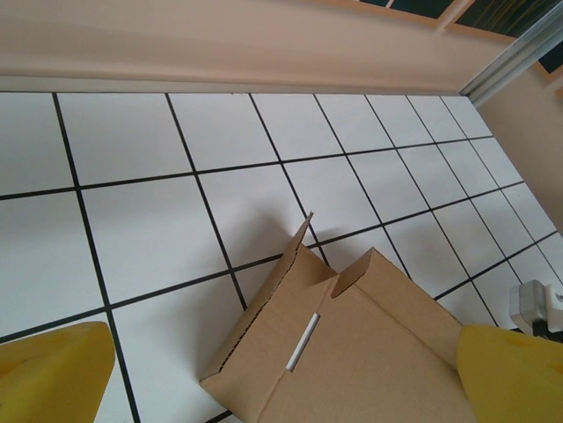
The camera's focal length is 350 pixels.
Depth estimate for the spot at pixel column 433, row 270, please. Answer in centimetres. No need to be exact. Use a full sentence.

From the lens, the spot at pixel column 433, row 270 is about 42 centimetres away.

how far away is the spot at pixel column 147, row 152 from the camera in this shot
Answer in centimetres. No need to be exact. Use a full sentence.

The range from the camera to the spot at pixel column 147, row 152 is 32 centimetres.

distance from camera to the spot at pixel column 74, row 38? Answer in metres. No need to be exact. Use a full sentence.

From where the picture was taken, the spot at pixel column 74, row 38 is about 0.30 metres away.

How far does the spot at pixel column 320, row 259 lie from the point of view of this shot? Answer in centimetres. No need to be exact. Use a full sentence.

Seen from the camera, the spot at pixel column 320, row 259 lies at a depth of 35 centimetres.

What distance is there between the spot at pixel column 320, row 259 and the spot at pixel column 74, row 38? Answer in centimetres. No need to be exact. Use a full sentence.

The distance from the spot at pixel column 320, row 259 to the spot at pixel column 74, row 38 is 30 centimetres.

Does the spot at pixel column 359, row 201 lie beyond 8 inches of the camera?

Yes

